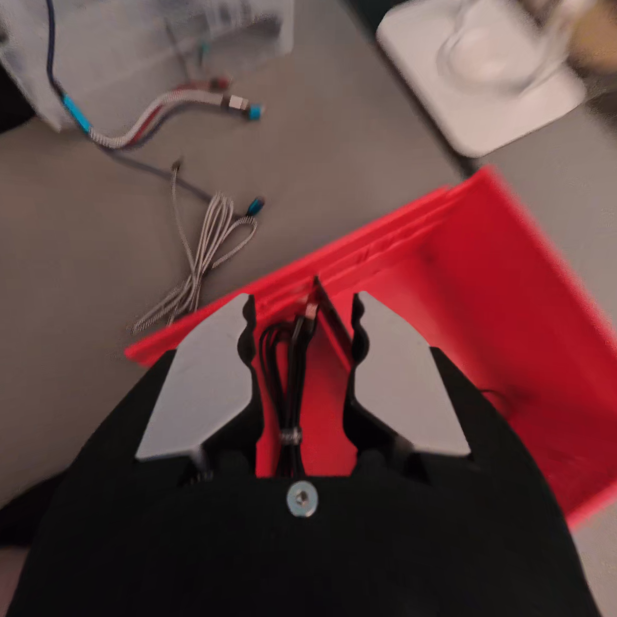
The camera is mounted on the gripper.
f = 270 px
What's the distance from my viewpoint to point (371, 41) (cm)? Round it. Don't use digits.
thirty-five centimetres

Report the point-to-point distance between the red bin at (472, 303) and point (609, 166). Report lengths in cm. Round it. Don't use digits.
twenty-five centimetres

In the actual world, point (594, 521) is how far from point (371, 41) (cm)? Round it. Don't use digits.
fifty-seven centimetres

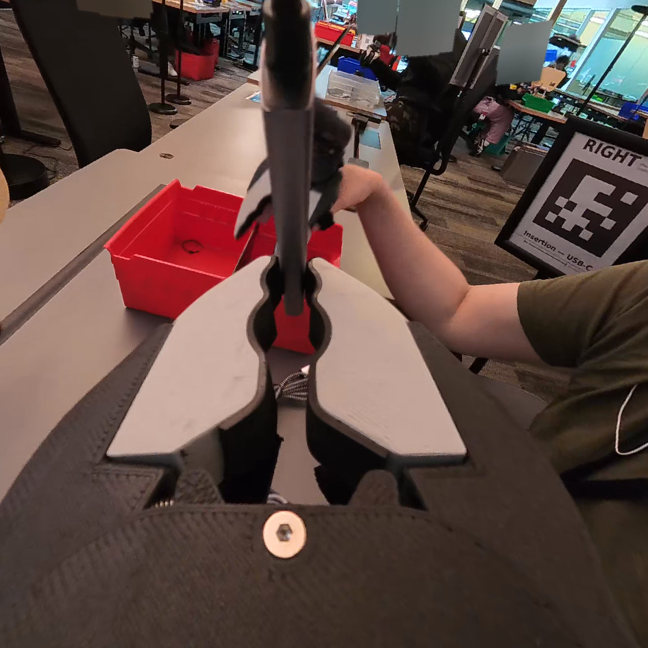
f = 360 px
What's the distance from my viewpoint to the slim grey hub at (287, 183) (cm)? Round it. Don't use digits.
eight centimetres

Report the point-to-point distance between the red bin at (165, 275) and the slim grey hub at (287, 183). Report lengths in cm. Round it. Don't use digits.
thirty-seven centimetres

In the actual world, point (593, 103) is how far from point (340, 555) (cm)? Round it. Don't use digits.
six hundred seventy-eight centimetres

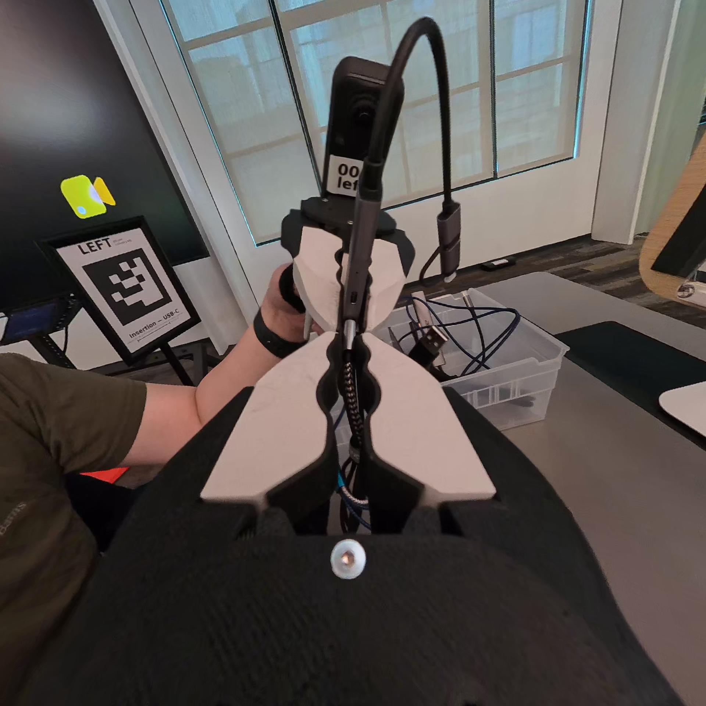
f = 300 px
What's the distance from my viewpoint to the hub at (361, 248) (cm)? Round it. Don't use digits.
eleven centimetres

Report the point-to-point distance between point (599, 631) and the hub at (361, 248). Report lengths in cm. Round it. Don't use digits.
eleven centimetres

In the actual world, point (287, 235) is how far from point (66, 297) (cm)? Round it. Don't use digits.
one hundred seventy-one centimetres

